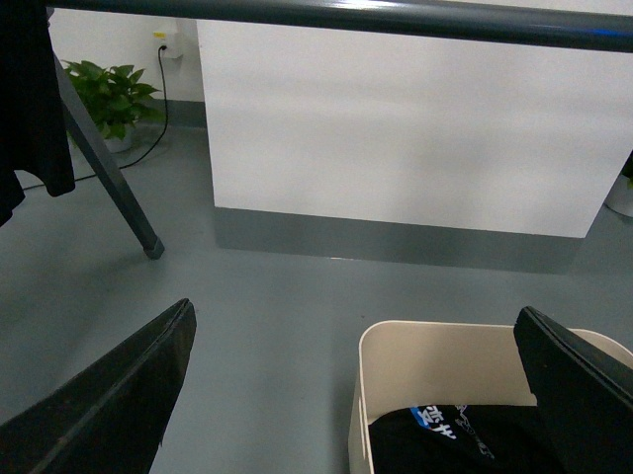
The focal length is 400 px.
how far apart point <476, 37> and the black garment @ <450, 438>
about 0.536 metres
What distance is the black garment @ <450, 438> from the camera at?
about 0.583 metres
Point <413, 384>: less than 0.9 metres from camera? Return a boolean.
true
